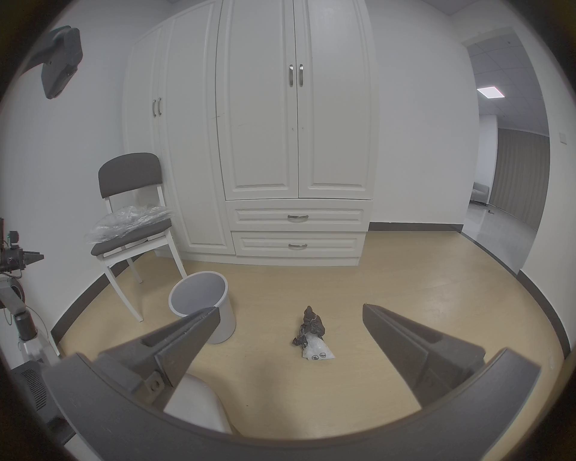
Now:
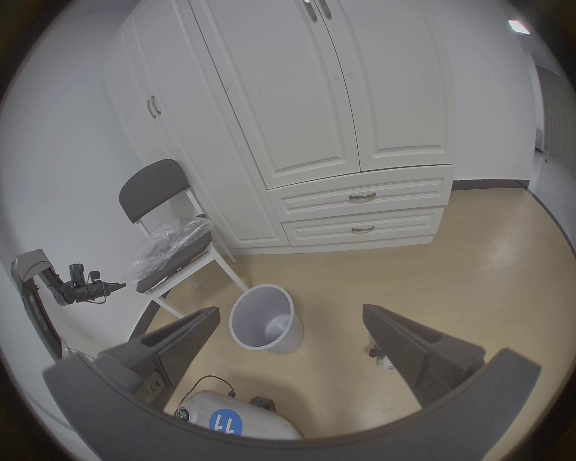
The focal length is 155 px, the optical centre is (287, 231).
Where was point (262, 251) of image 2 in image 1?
[209, 258]
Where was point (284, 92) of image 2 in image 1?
[255, 131]
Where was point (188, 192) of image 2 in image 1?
[159, 187]
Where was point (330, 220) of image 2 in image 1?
[271, 235]
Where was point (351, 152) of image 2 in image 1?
[293, 182]
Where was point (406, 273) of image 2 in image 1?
[333, 285]
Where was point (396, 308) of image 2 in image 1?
[321, 311]
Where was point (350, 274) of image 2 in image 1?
[284, 283]
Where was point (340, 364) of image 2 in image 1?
[267, 355]
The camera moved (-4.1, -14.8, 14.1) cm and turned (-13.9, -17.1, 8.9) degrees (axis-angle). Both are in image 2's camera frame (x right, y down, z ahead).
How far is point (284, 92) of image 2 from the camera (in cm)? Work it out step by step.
Match in image 1: (255, 131)
Lens distortion: too large to triangulate
Estimated depth ~ 41.1 cm
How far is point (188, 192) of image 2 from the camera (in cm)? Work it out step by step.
Match in image 1: (159, 187)
Lens distortion: too large to triangulate
Estimated depth ~ 74.0 cm
